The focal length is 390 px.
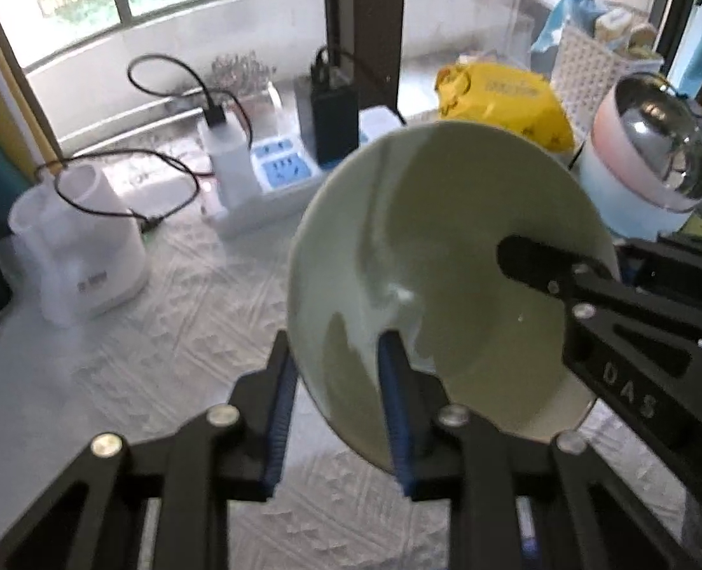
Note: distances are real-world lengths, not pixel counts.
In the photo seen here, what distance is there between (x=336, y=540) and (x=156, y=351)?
6.69 inches

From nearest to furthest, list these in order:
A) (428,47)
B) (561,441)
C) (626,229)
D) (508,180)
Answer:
(561,441) → (508,180) → (626,229) → (428,47)

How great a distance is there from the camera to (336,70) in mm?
263

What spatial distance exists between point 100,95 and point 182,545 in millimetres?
1851

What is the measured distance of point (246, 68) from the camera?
1419 millimetres

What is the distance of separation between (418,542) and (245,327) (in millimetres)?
177

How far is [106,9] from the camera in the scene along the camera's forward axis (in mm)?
1114

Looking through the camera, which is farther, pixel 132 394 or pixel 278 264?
pixel 278 264

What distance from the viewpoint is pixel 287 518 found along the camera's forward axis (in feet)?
0.632

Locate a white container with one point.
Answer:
[82, 248]

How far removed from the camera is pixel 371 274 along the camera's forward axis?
6.51 inches

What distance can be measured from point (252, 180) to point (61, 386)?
0.701ft

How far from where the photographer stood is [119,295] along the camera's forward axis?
259 millimetres

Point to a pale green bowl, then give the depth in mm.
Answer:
[440, 248], 172 mm

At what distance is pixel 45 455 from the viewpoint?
19.2cm

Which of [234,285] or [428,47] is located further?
[428,47]

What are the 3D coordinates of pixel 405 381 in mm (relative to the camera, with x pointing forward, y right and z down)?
(99, 14, 25)

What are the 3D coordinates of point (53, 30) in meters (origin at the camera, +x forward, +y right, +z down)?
(1.050, -1.311, -1.084)

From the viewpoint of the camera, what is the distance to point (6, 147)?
21.0 cm
